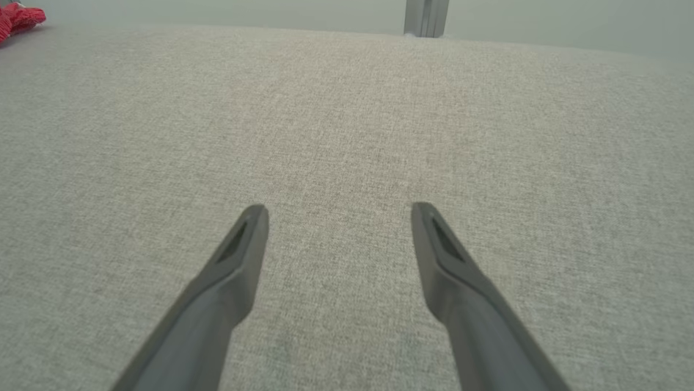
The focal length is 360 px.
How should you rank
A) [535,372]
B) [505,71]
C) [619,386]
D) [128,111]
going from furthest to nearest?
1. [505,71]
2. [128,111]
3. [619,386]
4. [535,372]

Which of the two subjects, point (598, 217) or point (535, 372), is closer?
point (535, 372)

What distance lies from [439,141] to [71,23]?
502 mm

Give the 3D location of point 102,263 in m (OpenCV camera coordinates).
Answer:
(-0.114, 0.032, 0.163)

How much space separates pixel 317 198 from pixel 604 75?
27.0 cm

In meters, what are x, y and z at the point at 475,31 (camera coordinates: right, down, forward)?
(0.248, -0.316, 0.701)

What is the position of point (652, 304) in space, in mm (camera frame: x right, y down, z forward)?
(124, 44, 151)

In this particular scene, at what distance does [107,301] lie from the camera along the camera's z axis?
15.1 cm

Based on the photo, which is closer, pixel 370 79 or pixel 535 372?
pixel 535 372

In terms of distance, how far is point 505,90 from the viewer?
10.60 inches

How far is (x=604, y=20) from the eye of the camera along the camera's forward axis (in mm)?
636

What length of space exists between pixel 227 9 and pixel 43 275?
759mm

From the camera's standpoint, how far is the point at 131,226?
17.6cm

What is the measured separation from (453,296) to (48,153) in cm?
26.0

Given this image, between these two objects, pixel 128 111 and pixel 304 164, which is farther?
pixel 128 111

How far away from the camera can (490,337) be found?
2.77 inches

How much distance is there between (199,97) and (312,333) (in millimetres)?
200

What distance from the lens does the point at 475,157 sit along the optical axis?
0.212 meters

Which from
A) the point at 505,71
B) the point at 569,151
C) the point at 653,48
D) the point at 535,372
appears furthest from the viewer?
the point at 653,48

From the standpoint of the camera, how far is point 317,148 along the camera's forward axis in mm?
217

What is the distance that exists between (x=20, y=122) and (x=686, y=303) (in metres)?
0.403

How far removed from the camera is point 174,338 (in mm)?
66

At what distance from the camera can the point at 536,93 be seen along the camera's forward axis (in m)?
0.269
